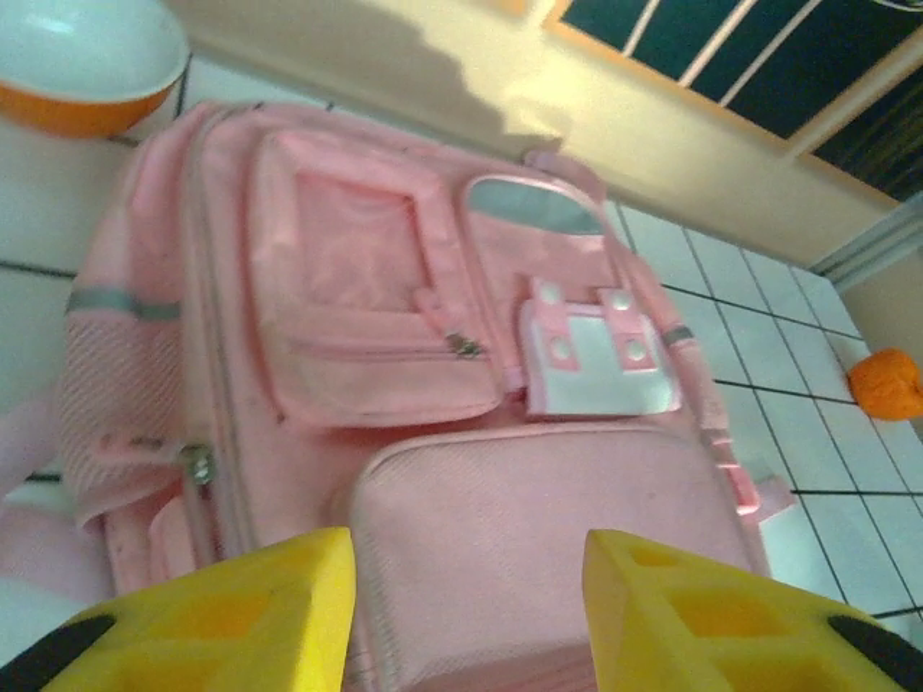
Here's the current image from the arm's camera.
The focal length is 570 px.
(1) Could you tell me how far to the left or right the bag near (x=341, y=317) is from the fingers?
a: right 5.4 cm b: left 5.4 cm
Solution: b
(2) what in-plane offset gets the end effector aligned with the bowl near (x=88, y=65) in the wrist cam view
a: left 20.8 cm, then down 7.4 cm b: right 20.8 cm, then up 7.4 cm c: right 20.8 cm, then down 7.4 cm d: left 20.8 cm, then up 7.4 cm
Solution: d
(3) What forward distance along the gripper's axis separates the fingertips from the bag near (x=341, y=317)?
a: 7.4 cm b: 34.6 cm c: 16.0 cm
Solution: c
